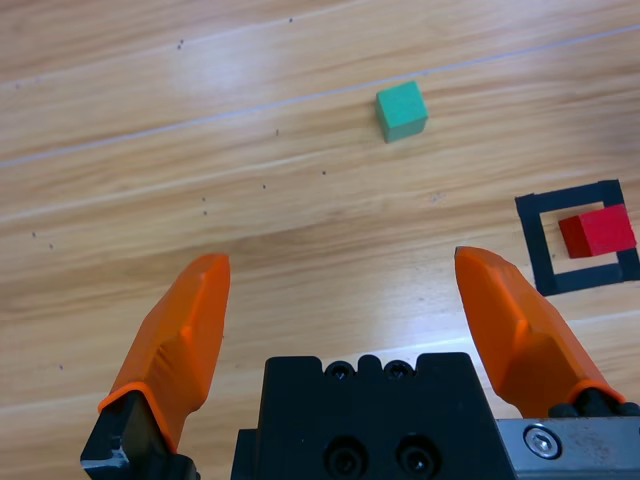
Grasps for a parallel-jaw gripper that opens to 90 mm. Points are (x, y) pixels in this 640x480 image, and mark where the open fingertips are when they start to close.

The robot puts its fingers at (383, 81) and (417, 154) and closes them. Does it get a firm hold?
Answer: Yes

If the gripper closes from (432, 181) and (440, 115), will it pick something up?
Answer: No

